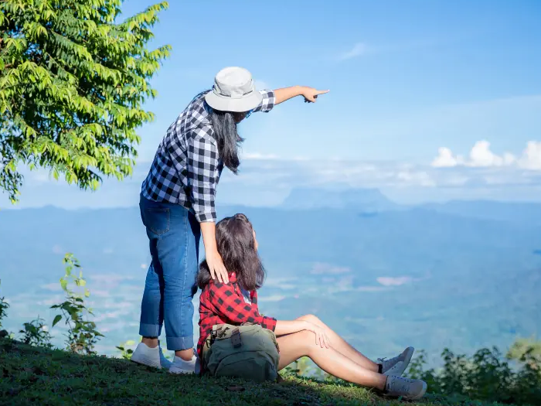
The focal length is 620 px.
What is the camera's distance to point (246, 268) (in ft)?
12.7

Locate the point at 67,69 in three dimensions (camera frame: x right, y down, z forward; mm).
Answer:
(-2644, -1732, 8069)

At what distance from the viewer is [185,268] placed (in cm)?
390

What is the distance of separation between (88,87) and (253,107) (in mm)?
5356

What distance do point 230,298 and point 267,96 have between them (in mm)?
1295

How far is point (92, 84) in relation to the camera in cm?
837

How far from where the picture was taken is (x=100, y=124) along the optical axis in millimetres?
8040

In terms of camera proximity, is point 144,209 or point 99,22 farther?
point 99,22

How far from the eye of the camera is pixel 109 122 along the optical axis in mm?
8321

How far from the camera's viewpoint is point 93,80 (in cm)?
833

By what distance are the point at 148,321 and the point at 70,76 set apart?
4.39 m

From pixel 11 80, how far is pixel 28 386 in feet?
15.6

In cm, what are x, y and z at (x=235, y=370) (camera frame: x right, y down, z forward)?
(-22, 103, 379)

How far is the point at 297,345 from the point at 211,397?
76cm

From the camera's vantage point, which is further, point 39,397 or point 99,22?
point 99,22

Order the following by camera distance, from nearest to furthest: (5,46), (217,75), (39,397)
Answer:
1. (39,397)
2. (217,75)
3. (5,46)

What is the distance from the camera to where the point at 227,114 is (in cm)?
371

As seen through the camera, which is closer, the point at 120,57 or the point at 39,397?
the point at 39,397

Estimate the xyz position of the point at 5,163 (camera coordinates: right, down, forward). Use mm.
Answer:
(-3558, -528, 8303)

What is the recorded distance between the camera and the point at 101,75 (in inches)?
306

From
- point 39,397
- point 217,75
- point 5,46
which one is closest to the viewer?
point 39,397

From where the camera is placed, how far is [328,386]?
422cm

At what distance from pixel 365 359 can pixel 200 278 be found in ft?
3.95
